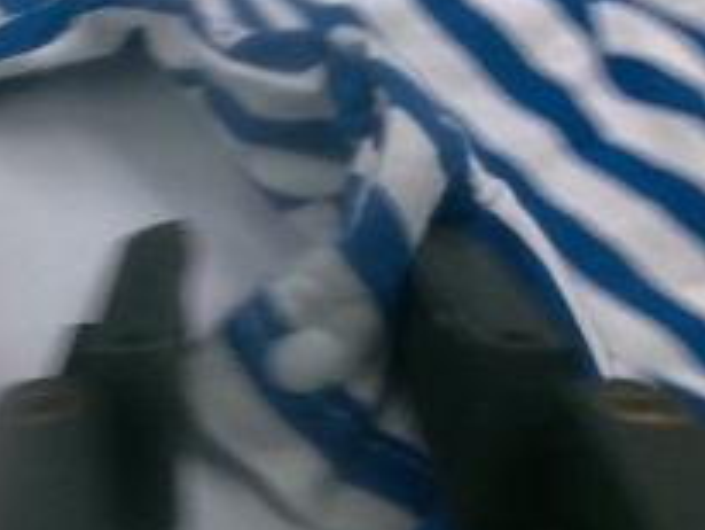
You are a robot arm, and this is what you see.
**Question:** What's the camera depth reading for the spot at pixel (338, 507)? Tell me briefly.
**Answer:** The estimated depth of the spot at pixel (338, 507) from the camera is 8.3 centimeters.

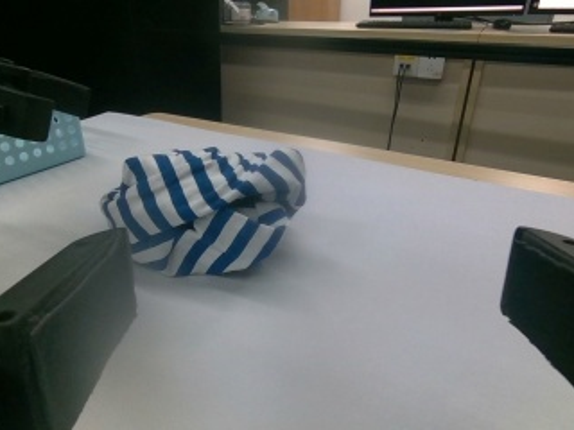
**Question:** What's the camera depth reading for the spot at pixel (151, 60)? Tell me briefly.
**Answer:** The estimated depth of the spot at pixel (151, 60) from the camera is 121.1 centimeters.

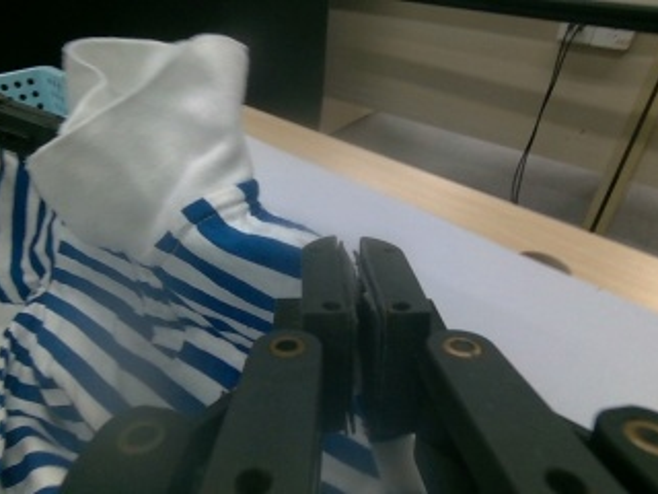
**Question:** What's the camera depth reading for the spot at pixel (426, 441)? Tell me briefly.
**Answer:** The estimated depth of the spot at pixel (426, 441) from the camera is 7.6 centimeters.

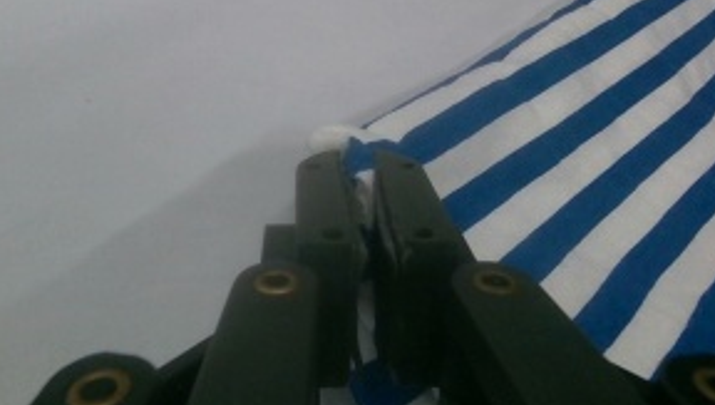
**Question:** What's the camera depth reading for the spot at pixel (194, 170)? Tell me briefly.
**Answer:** The estimated depth of the spot at pixel (194, 170) from the camera is 12.1 centimeters.

